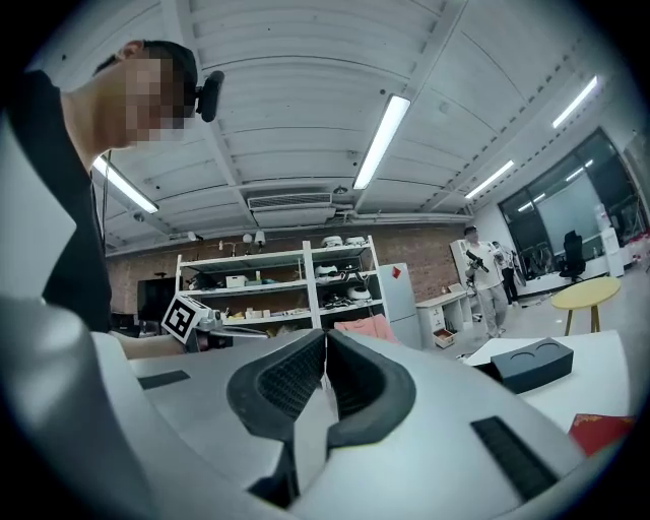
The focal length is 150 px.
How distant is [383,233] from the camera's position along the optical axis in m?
3.303

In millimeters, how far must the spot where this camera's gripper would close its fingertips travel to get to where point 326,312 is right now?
1973

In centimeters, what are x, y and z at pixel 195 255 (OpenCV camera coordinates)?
(-265.3, 0.9, 256.5)

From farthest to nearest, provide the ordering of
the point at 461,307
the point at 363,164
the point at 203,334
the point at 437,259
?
1. the point at 437,259
2. the point at 461,307
3. the point at 363,164
4. the point at 203,334

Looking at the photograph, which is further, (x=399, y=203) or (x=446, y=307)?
(x=399, y=203)

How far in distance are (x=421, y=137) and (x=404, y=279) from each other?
2120mm

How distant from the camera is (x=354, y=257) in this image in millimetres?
2910

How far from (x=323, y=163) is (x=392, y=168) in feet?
3.731

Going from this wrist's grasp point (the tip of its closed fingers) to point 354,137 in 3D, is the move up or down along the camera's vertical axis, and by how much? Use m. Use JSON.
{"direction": "up", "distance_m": 1.521}

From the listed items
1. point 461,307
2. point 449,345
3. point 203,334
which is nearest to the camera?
point 203,334

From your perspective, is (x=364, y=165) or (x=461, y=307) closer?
(x=364, y=165)

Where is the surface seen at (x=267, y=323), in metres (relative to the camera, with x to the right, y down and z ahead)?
(-0.892, 1.041, 2.136)

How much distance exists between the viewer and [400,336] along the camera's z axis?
2.002 m

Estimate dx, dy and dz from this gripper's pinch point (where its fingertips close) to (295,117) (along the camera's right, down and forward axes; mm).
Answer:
(-325, -1516, 1183)

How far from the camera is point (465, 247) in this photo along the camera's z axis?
3136 mm

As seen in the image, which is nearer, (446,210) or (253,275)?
(253,275)

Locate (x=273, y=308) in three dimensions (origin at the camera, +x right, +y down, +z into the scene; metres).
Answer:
(-0.896, 0.908, 2.462)

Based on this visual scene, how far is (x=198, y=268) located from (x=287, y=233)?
5.747 feet

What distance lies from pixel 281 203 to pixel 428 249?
3405 mm

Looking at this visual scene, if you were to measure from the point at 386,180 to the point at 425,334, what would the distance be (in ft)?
9.318

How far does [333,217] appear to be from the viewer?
117.98 inches

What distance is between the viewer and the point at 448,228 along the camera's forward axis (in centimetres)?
367.9

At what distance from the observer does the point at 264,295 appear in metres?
2.499

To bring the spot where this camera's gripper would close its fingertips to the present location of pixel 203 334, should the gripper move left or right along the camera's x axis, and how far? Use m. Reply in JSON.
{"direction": "left", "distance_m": 0.207}

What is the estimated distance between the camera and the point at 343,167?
211.3 centimetres

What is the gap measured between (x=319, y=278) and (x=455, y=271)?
3608 mm

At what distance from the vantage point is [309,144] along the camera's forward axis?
1.667m
